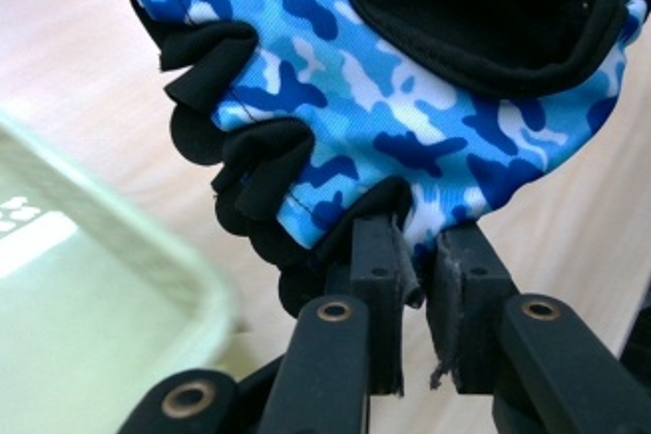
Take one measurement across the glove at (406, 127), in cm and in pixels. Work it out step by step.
Real span ≈ 9.1 cm
Endpoints: (172, 127), (598, 127)
Span in the image = 598 - 172 = 426 px
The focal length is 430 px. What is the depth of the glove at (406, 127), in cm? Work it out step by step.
Depth = focal length * real span / span in the image = 430 * 9.1 / 426 = 9.2 cm
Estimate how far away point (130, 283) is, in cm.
21.2
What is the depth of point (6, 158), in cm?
26.6
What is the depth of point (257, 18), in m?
0.09
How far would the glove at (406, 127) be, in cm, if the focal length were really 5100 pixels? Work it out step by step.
Depth = focal length * real span / span in the image = 5100 * 9.1 / 426 = 108.9 cm
